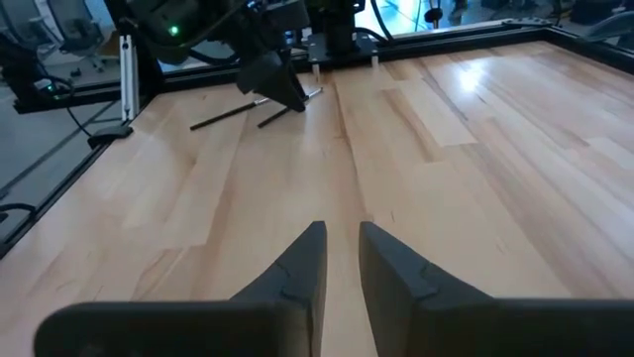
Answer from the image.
[request] What's the z-distance of the spot at 230,166 from the camera, in centimetres? Answer in JSON.
[reply] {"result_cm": 37.0}
[request] Say whether the spot at 269,42 sits closer to the lens than the spot at 360,170 does. Answer in JSON.
[reply] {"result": false}
[request] Looking at this photo, would you say the spot at 167,195 is nearer to the camera than the spot at 50,46? Answer in JSON.
[reply] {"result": true}
[request] From the camera's viewpoint, is the spot at 529,237 closer in than the spot at 344,332? Answer in JSON.
[reply] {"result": false}
[request] From the spot at 167,195, how far is the spot at 269,42, in centimetres? Answer in JSON.
[reply] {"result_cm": 21.3}
